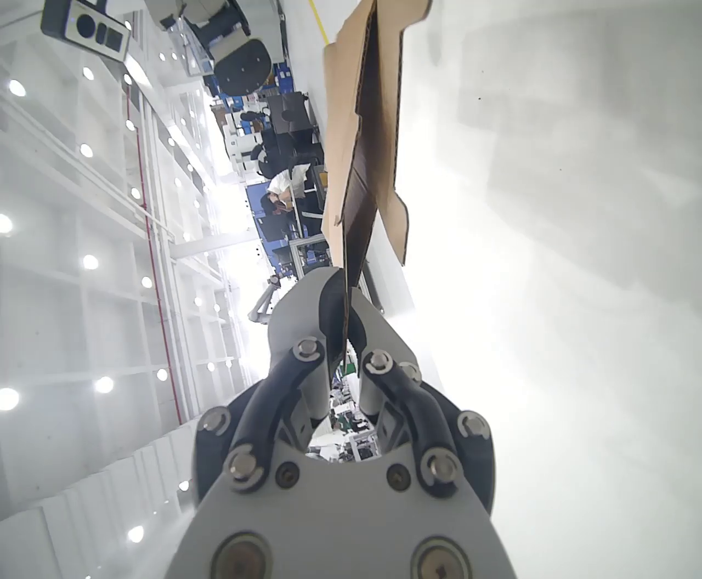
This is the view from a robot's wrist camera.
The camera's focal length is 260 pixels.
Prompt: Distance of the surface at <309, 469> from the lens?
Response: 0.061 m

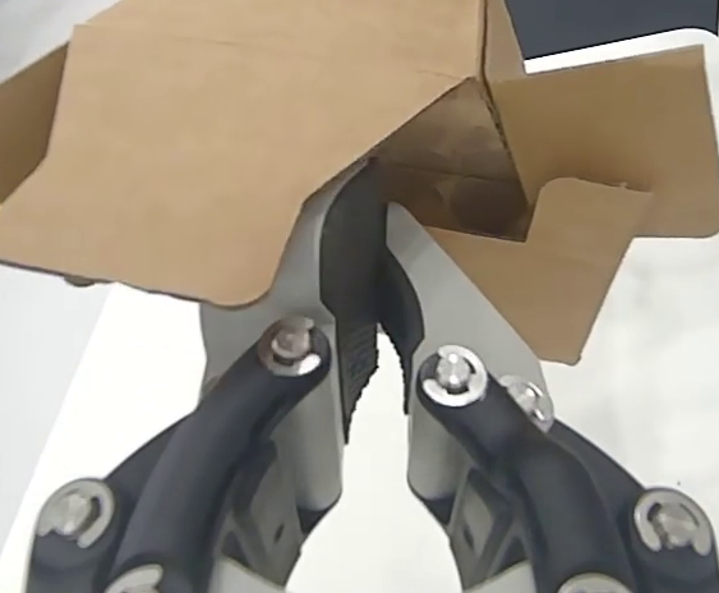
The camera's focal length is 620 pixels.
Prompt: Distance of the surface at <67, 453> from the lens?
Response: 0.525 m

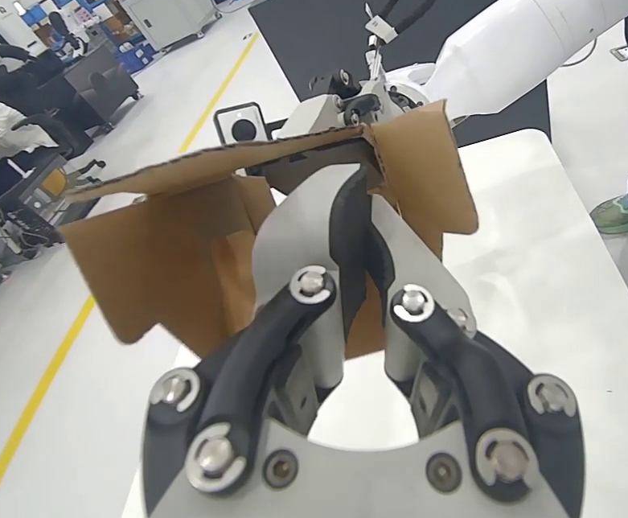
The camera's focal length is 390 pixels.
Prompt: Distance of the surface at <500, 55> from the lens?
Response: 0.293 m

